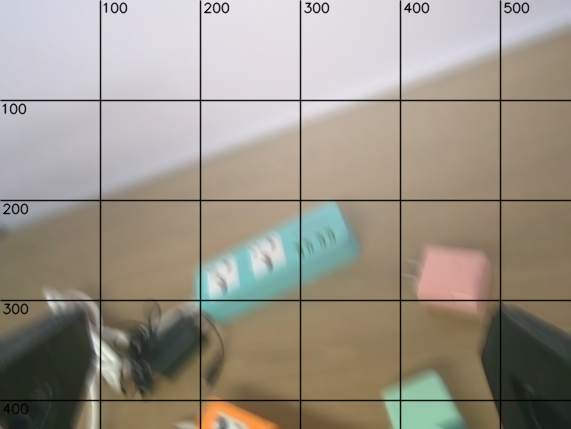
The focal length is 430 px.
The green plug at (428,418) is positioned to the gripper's right.
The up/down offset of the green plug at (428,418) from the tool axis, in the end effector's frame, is 16.7 cm down.
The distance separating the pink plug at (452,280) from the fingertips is 24.0 cm.
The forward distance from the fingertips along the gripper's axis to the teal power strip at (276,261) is 24.7 cm.
